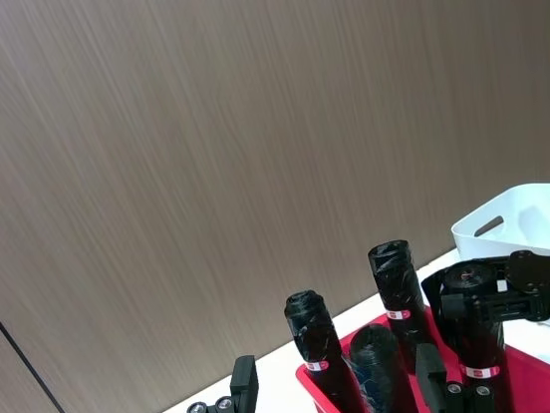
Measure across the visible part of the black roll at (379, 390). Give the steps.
Actual size ≈ 3.9 cm
Edge pixels: (362, 396), (410, 382)
Size in the image = √((410 - 362)² + (396 - 382)²) = 50 px
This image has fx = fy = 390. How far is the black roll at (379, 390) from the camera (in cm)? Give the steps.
Depth = focal length · actual size / size in the image = 390 · 3.9 / 50 = 30.4 cm
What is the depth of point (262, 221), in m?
0.57
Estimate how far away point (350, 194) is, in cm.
62.8
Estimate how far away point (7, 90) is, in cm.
41.7
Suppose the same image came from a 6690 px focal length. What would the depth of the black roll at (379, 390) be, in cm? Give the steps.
Depth = focal length · actual size / size in the image = 6690 · 3.9 / 50 = 521.8 cm
